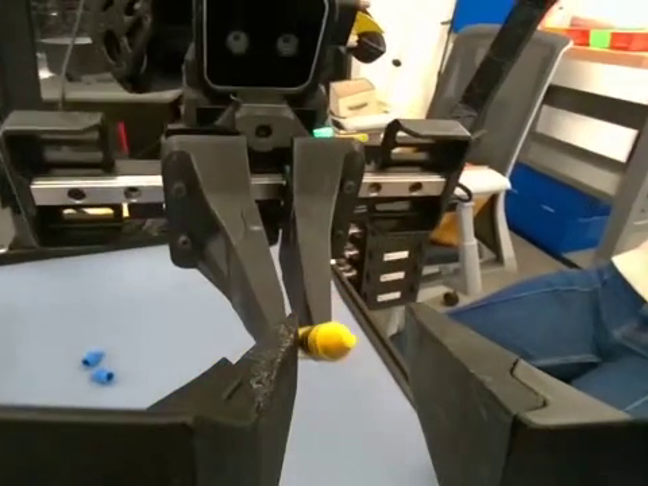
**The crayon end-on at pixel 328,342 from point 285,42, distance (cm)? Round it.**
12 cm.

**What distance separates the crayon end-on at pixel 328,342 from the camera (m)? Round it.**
0.10 m.

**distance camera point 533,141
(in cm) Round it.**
270 cm.

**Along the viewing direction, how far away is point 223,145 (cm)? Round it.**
15 cm.

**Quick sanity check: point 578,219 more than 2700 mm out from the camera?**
Nope.

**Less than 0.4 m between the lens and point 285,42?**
Yep.

